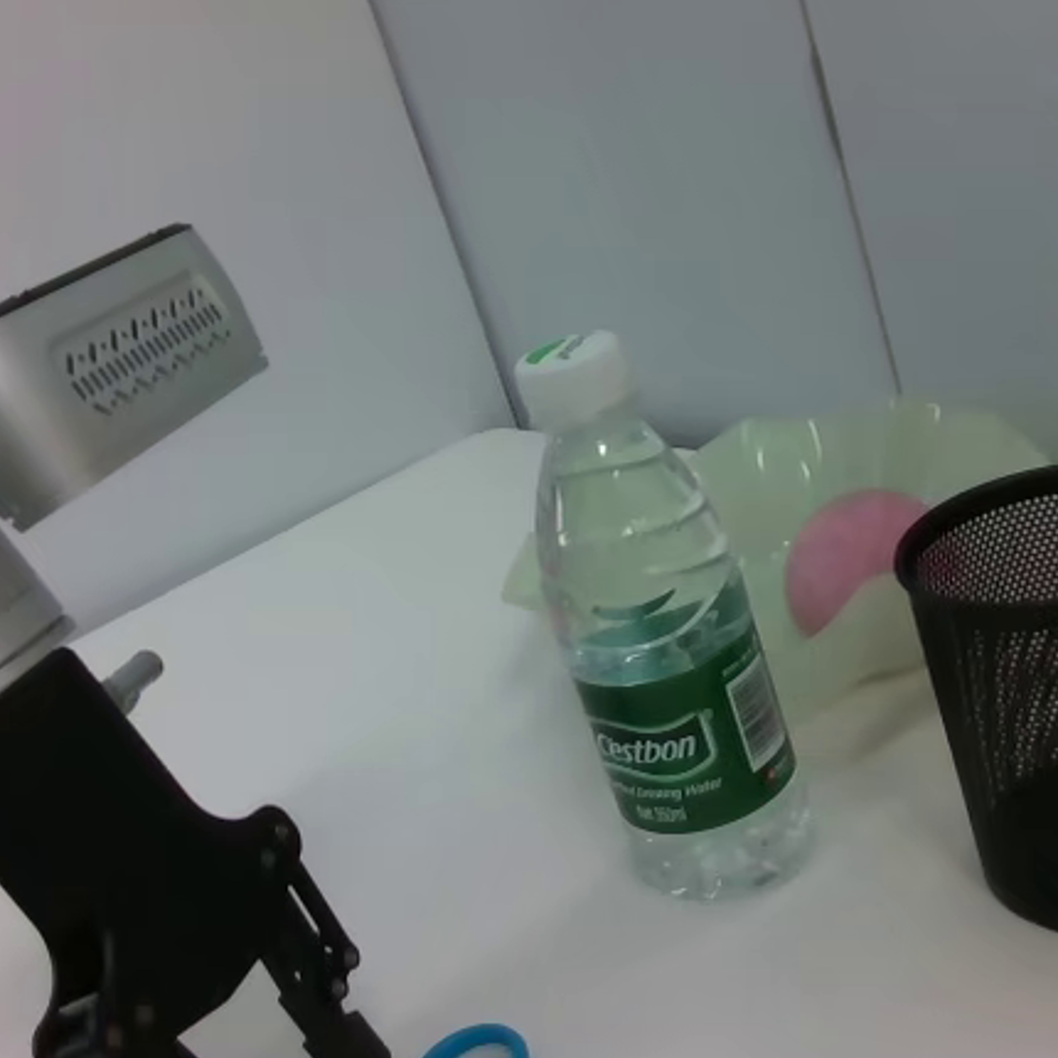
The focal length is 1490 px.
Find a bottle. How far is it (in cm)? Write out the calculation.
Pixel: (668, 665)
Opposite edges: (564, 341), (741, 892)
Apparent size = sqrt((741 - 564)**2 + (892 - 341)**2) = 579 px
Physical size ~ 17.9 cm
Distance from the camera = focal length * physical size / apparent size = 1490 * 17.9 / 579 = 46.1 cm
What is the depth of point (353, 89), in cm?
96.0
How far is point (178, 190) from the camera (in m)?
0.906
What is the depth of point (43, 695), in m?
0.339
